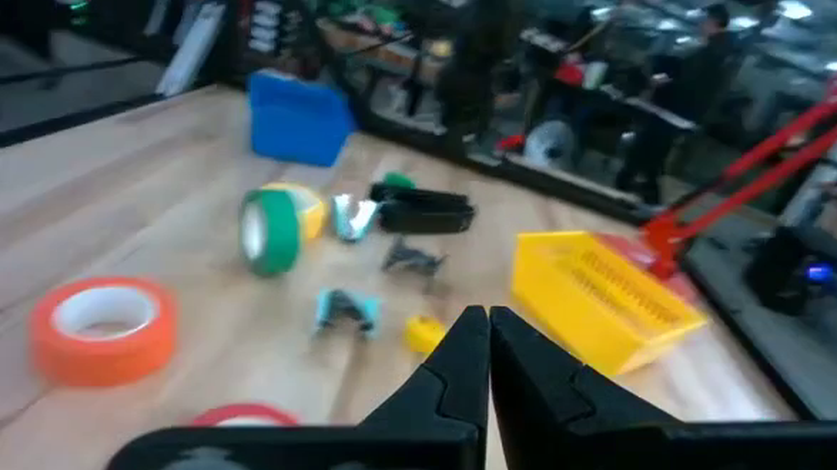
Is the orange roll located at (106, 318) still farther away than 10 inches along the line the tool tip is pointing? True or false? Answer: False
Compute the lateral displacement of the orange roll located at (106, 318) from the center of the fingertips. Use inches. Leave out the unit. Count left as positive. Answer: +8.2
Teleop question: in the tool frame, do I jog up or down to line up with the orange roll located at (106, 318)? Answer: down
